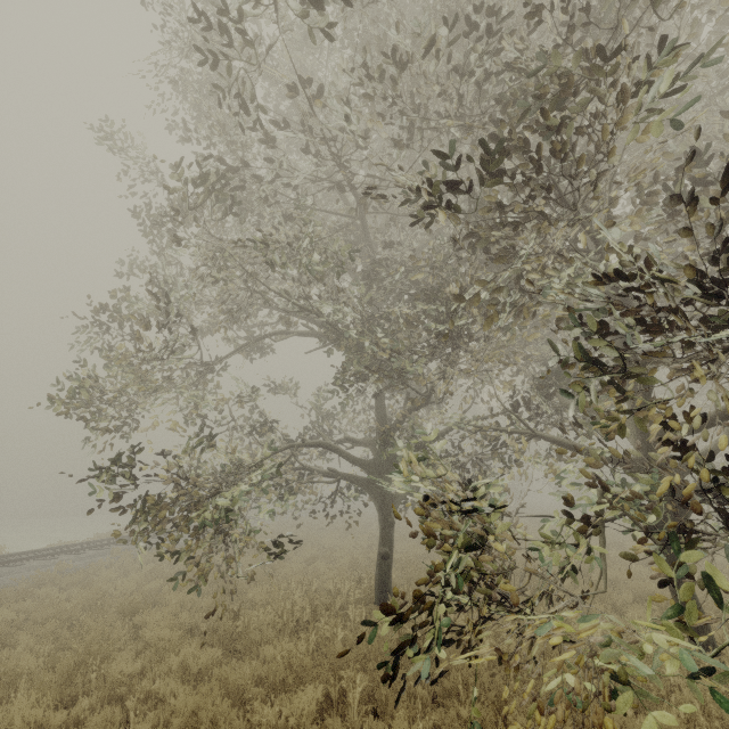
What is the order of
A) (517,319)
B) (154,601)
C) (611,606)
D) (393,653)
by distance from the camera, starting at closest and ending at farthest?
1. (393,653)
2. (517,319)
3. (611,606)
4. (154,601)

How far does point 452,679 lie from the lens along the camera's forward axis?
4969 mm

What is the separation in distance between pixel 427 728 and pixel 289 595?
5.22 m

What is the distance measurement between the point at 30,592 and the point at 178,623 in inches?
241

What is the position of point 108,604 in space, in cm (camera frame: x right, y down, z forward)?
(-662, 621, 944)

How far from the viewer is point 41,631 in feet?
25.6

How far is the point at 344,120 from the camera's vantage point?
15.6 feet

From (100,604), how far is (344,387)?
8514mm

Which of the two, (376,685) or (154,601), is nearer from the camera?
(376,685)

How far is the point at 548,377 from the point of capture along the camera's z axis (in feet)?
26.4

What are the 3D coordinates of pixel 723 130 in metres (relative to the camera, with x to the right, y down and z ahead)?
(6.72, -4.38, 6.82)

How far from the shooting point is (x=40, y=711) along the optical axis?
4352 millimetres

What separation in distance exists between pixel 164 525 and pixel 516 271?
6918 millimetres

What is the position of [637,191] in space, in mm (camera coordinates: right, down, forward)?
(3356, -2123, 4484)

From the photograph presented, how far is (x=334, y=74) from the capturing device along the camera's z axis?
6.90m

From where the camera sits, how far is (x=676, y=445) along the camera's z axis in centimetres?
290

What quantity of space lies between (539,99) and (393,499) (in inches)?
343

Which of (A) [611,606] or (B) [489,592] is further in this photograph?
(A) [611,606]

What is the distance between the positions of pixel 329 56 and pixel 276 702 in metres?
13.4

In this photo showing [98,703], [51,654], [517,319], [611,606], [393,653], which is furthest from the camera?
[611,606]

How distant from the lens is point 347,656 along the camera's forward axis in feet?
20.1

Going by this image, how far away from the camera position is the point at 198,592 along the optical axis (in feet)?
21.7

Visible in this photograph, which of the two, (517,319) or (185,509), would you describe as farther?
(185,509)
